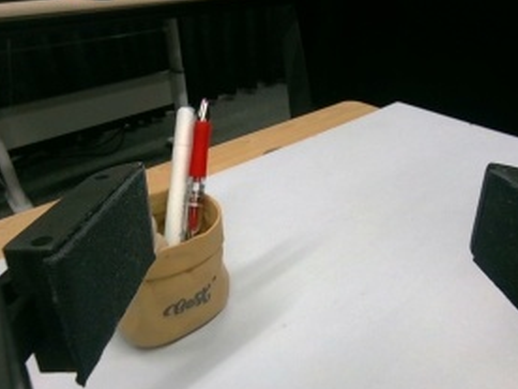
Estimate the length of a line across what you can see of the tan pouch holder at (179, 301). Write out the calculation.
Physical size ≈ 9.5 cm
Opposite edges: (159, 344), (217, 206)
Size in pixels = √((217 - 159)² + (344 - 206)²) = 150 px
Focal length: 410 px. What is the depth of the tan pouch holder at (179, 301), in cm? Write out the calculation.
Distance = focal length · physical size / size in pixels = 410 · 9.5 / 150 = 26.0 cm
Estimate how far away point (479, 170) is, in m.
0.472
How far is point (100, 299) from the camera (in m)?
0.078
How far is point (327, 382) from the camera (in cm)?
24.5
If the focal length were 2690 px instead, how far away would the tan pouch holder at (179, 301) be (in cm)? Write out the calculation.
Distance = focal length · physical size / size in pixels = 2690 · 9.5 / 150 = 170.4 cm
